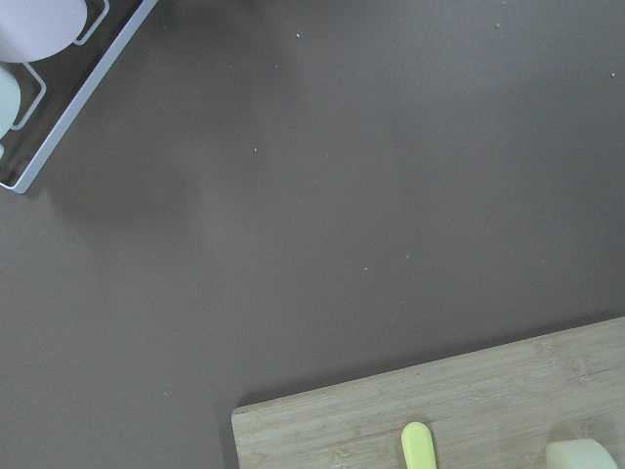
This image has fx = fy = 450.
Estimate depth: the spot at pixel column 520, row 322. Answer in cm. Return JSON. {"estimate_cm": 36.6}
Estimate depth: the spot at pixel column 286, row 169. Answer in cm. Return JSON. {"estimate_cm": 37.6}
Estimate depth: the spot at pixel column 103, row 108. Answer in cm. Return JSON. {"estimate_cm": 37.6}
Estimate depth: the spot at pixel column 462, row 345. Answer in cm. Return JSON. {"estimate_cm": 36.0}
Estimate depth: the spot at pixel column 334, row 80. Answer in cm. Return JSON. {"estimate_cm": 39.2}
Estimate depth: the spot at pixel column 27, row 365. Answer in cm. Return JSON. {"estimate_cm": 33.9}
